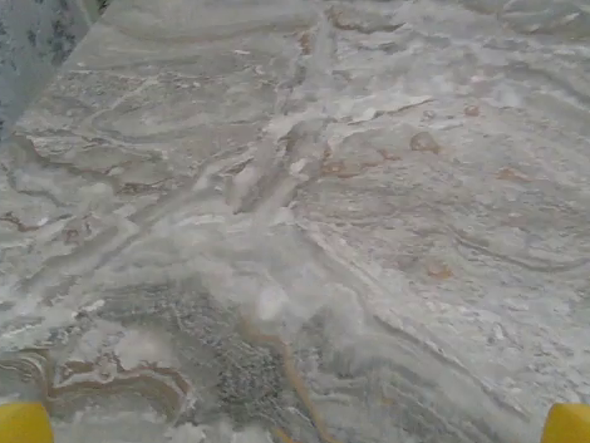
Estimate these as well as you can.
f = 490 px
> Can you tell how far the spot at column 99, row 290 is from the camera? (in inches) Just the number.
8.0
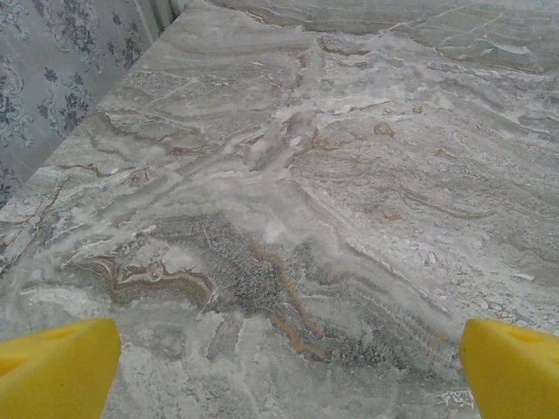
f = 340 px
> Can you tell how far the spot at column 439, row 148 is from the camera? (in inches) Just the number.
8.7
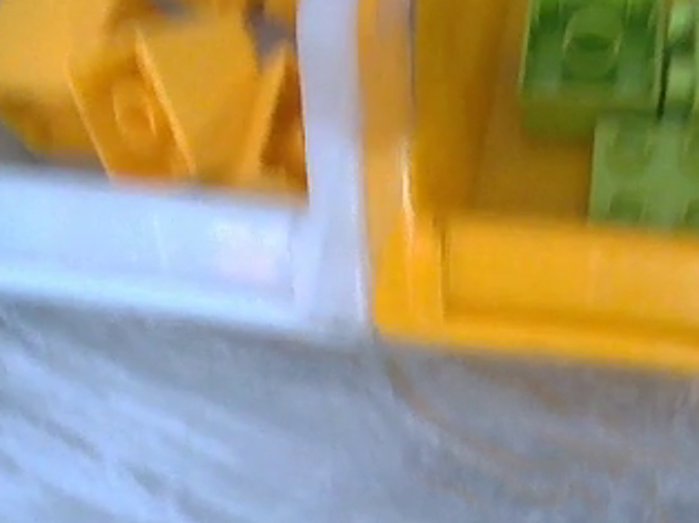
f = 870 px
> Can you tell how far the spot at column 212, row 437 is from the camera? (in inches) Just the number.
8.4
